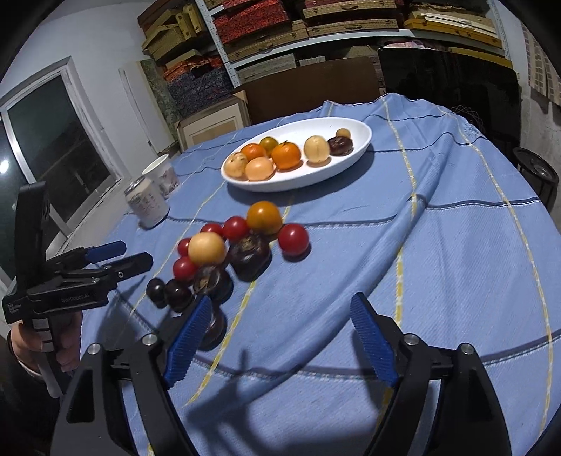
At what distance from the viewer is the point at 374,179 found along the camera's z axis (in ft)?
0.839

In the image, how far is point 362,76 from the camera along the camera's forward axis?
0.905 meters

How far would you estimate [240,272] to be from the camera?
0.201 m

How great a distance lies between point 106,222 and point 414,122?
5.303 ft

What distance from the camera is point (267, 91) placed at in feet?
3.692

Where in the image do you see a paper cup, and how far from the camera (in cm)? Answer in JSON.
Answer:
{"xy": [161, 173], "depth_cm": 39.7}

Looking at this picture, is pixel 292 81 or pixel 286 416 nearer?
pixel 286 416

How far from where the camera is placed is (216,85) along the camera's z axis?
121.9 cm

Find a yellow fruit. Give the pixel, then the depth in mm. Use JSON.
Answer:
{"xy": [207, 249], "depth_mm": 209}

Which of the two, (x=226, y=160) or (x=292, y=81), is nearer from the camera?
(x=226, y=160)

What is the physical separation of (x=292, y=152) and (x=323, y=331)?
0.254 m

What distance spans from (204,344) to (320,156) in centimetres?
26.9

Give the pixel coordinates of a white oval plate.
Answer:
(357, 147)

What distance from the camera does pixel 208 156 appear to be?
0.565 m

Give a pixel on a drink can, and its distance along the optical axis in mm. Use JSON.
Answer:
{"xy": [147, 205], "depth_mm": 337}

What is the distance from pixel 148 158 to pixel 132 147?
0.520ft

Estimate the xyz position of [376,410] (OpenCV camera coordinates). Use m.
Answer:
(0.060, 0.109, 0.095)

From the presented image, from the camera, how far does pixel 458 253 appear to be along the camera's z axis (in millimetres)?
145

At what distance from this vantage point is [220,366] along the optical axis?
0.150m

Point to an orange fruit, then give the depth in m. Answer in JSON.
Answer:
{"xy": [264, 218], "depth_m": 0.222}

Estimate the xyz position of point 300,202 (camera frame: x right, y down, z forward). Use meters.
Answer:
(0.023, -0.046, 0.268)

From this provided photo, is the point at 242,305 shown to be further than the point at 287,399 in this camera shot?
Yes
